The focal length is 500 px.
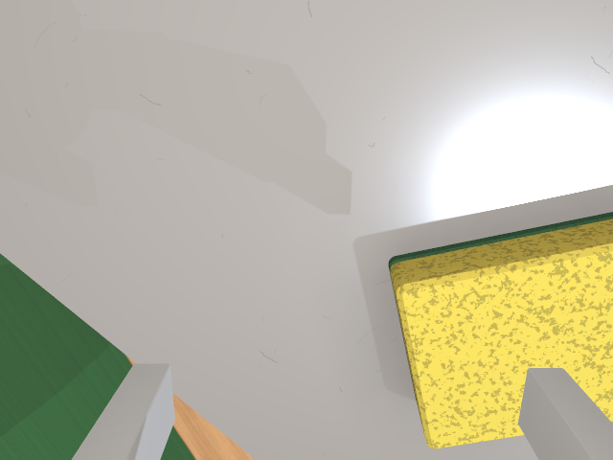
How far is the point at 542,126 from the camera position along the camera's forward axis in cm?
19.0

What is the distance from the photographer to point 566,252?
17.5cm

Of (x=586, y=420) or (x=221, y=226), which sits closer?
(x=586, y=420)

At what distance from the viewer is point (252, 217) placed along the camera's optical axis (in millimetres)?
207

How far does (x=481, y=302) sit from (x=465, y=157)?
5.6cm

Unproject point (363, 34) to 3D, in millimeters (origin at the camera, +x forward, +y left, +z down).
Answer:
(183, -21, -71)

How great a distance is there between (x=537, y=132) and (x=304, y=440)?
171 millimetres

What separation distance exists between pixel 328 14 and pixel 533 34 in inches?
2.91

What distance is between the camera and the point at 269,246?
8.29 inches

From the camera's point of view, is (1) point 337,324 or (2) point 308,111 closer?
(2) point 308,111

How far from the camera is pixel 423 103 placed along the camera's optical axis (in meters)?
0.189

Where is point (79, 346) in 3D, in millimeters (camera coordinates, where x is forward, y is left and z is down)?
(701, 315, 162)

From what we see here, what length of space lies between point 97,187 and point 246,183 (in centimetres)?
6.2

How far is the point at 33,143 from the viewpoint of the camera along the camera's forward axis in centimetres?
20.1

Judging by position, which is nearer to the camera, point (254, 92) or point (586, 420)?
point (586, 420)

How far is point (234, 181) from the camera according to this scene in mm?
202

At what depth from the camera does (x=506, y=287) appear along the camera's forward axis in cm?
17.8
